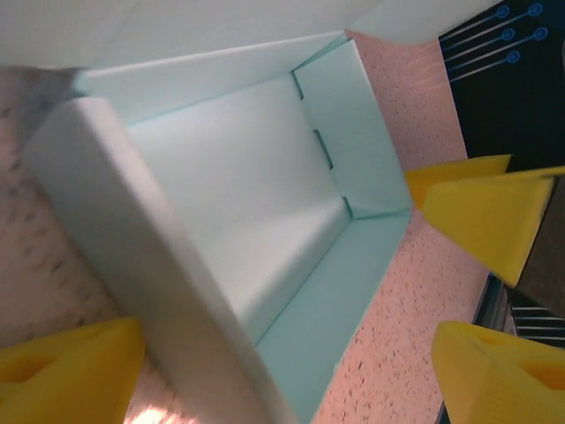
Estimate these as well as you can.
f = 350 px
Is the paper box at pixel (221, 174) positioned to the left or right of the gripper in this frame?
Left.

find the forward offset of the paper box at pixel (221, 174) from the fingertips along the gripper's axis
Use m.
Around 0.069 m.

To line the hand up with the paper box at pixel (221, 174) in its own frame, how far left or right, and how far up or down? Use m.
Left by 0.029 m / up by 0.020 m.

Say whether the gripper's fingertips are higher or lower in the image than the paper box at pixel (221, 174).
Lower.

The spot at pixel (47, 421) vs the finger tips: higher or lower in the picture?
Lower.

